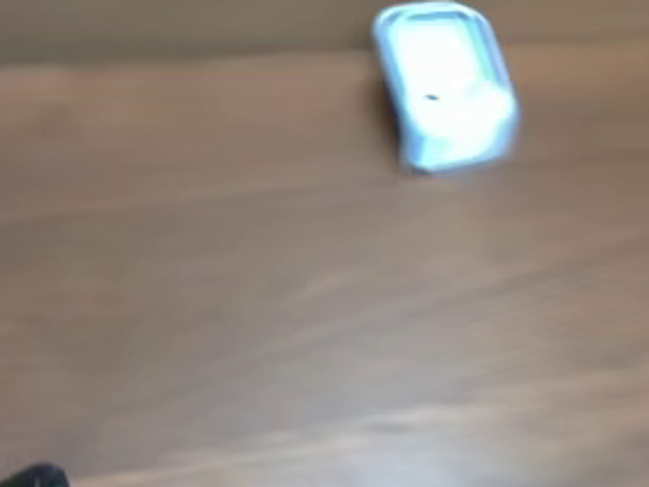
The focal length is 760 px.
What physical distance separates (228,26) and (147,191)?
179 mm

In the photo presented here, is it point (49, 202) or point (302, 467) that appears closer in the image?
point (302, 467)

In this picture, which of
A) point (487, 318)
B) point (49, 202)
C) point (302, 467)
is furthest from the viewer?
point (49, 202)

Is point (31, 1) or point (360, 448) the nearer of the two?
point (360, 448)

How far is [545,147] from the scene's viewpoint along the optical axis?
691mm

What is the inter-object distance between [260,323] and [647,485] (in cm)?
30.6

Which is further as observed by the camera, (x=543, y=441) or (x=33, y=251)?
(x=33, y=251)

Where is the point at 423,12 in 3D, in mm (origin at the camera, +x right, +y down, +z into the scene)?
(86, -199, 645)

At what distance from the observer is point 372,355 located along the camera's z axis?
56.2 centimetres

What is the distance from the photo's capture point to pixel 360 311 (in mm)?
582

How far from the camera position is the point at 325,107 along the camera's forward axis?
2.299 ft

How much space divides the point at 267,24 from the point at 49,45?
0.19 meters

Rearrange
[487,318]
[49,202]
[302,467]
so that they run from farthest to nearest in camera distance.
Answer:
[49,202], [487,318], [302,467]

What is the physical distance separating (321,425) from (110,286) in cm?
18.8

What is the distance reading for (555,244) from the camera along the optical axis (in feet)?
2.06

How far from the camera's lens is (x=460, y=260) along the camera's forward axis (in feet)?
2.01

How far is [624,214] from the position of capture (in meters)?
0.65

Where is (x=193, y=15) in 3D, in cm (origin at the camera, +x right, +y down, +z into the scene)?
(-11.2, -20.1, 69.2)

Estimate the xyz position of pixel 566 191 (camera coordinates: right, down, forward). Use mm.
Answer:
(221, -48, 663)

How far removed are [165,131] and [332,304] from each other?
218 mm

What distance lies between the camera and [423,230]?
2.060 feet

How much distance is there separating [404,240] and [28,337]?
0.28 m

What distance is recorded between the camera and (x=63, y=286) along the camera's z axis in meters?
0.58
